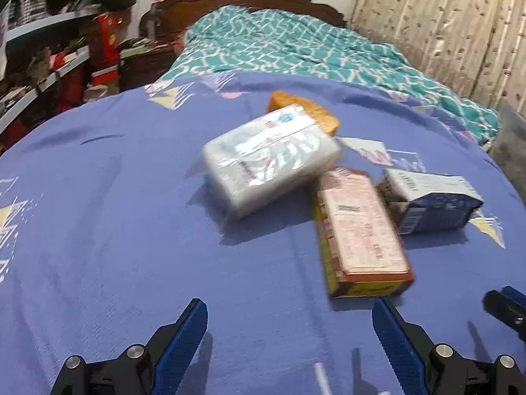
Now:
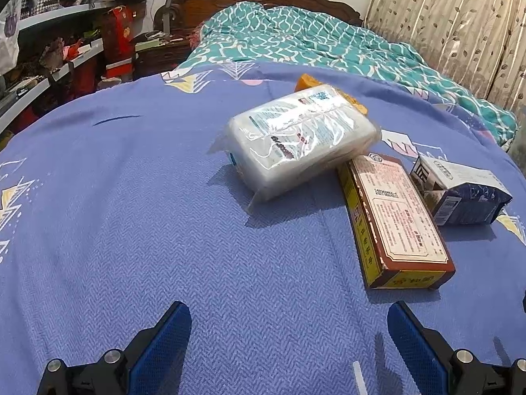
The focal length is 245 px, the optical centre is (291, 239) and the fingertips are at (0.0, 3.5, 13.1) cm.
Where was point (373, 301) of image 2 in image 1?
[335, 309]
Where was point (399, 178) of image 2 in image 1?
[363, 192]
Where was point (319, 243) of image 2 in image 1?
[286, 257]
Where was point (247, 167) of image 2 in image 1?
[219, 191]
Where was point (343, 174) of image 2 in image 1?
[312, 189]
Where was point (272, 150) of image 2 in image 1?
[240, 175]
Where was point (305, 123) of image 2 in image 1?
[270, 148]
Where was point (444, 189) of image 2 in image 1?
[408, 201]
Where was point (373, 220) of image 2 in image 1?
[334, 236]
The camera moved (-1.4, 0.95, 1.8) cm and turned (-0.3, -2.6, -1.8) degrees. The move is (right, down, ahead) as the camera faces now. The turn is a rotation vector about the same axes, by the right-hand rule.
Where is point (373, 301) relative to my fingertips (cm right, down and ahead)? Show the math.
Match in image 1: (335, 309)
Lens distortion: too large to triangulate
Depth ≈ 13.8 cm
Right of the camera ≈ 4.9 cm
Down from the camera ≈ 3.7 cm
Offset = (right, down, depth) − fingertips = (4.9, 3.7, 13.8) − (0.0, 3.5, 13.1) = (4.9, 0.2, 0.7) cm
Is that point where the fingertips would close? maybe
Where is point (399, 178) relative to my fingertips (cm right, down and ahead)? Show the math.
Match in image 1: (363, 192)
Lens distortion: too large to triangulate
Depth ≈ 18.1 cm
Right of the camera ≈ 8.7 cm
Down from the camera ≈ -4.9 cm
Offset = (right, down, depth) − fingertips = (8.7, -4.9, 18.1) − (0.0, 3.5, 13.1) = (8.7, -8.4, 5.0) cm
Is that point where the fingertips would close? no
